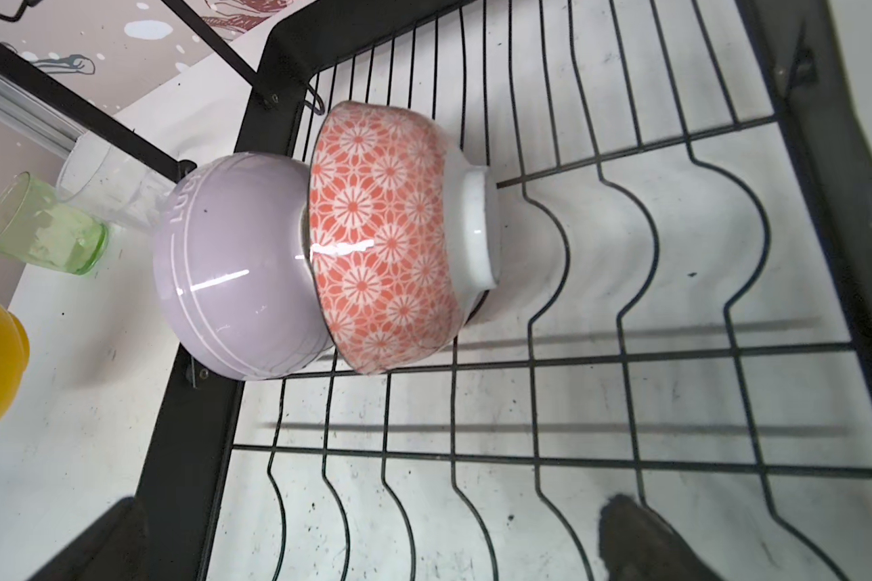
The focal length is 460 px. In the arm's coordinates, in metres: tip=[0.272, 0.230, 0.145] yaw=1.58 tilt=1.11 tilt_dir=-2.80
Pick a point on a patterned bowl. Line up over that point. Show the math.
Patterned bowl: at (401, 201)
Where the gripper would land: (543, 532)
Offset right in the image ≈ -0.003 m
Offset up in the image ≈ 0.096 m
Image right, in the arm's axes = (cos(yaw), sin(yaw)) = (cos(1.58), sin(1.58)) = (-0.009, 1.000)
Image up, in the arm's axes = (-sin(yaw), cos(yaw)) = (-1.000, -0.009)
Move = offset right × image right + offset up × image up = -0.003 × (-0.009, 1.000) + 0.096 × (-1.000, -0.009) = (-0.096, -0.004) m
Goal = tip + move = (0.272, 0.230) + (-0.096, -0.004) = (0.176, 0.226) m
Distance to move = √((-0.096)² + (-0.004)²) = 0.096 m
Already lined up (within 0.02 m)? 0.096 ≥ 0.02, so no
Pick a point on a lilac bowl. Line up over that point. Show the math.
Lilac bowl: at (238, 293)
Where the gripper would land: (543, 532)
Offset right in the image ≈ -0.087 m
Offset up in the image ≈ 0.086 m
Image right, in the arm's axes = (cos(yaw), sin(yaw)) = (cos(1.58), sin(1.58)) = (-0.009, 1.000)
Image up, in the arm's axes = (-sin(yaw), cos(yaw)) = (-1.000, -0.009)
Move = offset right × image right + offset up × image up = -0.087 × (-0.009, 1.000) + 0.086 × (-1.000, -0.009) = (-0.085, -0.088) m
Goal = tip + move = (0.272, 0.230) + (-0.085, -0.088) = (0.187, 0.142) m
Distance to move = √((-0.085)² + (-0.088)²) = 0.122 m
Already lined up (within 0.02 m)? 0.122 ≥ 0.02, so no
